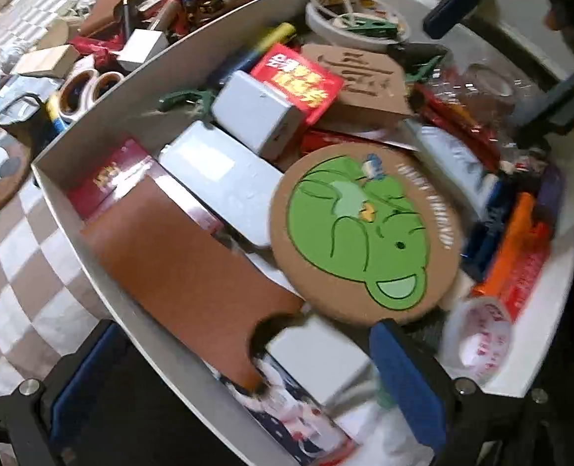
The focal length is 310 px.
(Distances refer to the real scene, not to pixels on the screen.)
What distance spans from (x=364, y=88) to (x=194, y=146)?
0.116 metres

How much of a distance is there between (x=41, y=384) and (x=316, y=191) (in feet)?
0.441

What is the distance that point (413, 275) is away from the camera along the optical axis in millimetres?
129

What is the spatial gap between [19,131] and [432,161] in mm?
316

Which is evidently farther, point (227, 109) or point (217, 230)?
point (227, 109)

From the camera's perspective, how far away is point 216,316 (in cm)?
12.1

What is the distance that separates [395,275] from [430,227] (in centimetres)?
3.2

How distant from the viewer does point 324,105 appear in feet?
0.549

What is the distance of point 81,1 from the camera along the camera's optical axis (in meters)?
0.326

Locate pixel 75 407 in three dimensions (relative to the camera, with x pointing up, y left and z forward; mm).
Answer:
(-50, 58, 60)

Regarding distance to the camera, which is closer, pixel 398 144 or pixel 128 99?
pixel 128 99

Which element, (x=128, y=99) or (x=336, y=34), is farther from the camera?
(x=336, y=34)

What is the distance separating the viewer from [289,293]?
0.128m

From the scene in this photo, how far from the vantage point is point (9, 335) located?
5.25 inches

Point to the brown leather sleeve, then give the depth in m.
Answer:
[188, 274], 0.124 m

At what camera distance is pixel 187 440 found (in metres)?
0.136

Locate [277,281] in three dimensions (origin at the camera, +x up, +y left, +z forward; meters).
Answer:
(-0.025, 0.005, 0.156)

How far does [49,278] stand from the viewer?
14.9 cm

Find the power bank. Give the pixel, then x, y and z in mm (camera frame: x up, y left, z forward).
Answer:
(228, 189), at (23, 30, 156)
